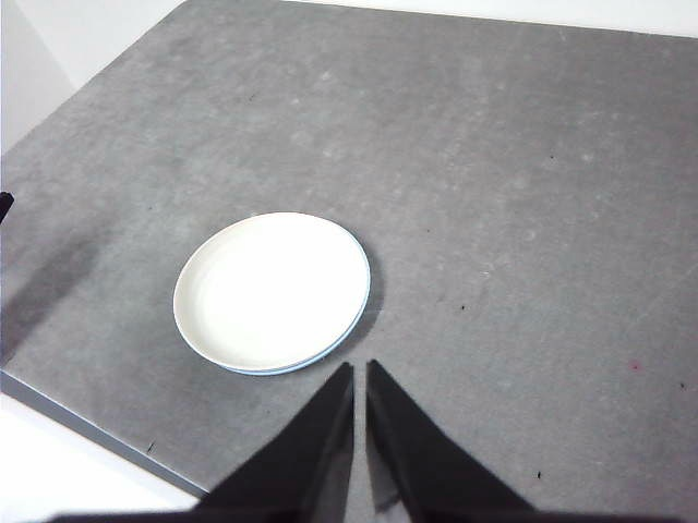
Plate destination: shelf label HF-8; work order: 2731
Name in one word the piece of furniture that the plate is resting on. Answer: Table
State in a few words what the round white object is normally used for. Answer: Serving food
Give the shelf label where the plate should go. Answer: The plate should go to shelf HF-8.
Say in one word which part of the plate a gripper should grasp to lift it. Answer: Rim
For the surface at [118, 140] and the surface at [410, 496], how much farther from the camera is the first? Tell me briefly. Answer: 68.9 centimeters.
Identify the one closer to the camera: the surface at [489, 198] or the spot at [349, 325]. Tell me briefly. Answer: The nearer one is the spot at [349, 325].
